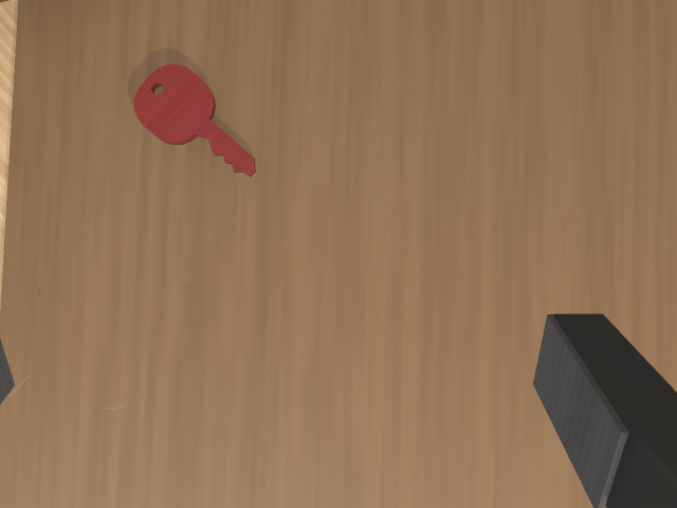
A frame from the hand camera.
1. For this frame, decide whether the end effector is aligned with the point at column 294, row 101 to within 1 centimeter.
no
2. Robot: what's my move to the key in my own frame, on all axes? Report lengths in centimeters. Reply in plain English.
It needs 3.6 centimeters to the left, 2.0 centimeters up and 10.1 centimeters forward.
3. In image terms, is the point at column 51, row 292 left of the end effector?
yes
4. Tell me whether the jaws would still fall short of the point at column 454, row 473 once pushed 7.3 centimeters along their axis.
no
